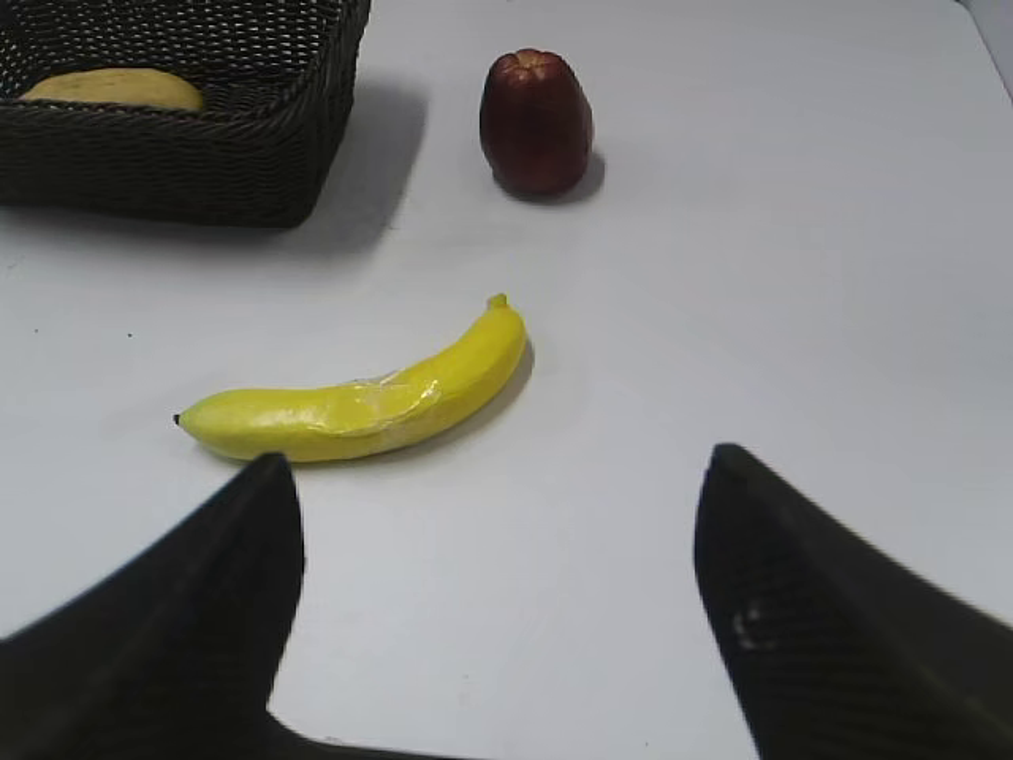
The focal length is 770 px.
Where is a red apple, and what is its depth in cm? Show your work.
Pixel: (537, 121)
Opposite edges: (536, 51), (536, 201)
Size in the image = 201 - 51 = 150 px
Real size ≈ 8.9 cm
Depth = focal length * real size / size in the image = 770 * 8.9 / 150 = 45.7 cm
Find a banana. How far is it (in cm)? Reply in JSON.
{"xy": [366, 398], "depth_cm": 36.5}
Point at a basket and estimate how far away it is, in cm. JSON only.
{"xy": [192, 159], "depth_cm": 42.7}
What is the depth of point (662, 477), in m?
0.363
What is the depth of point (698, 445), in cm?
37.9
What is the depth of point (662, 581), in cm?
33.4
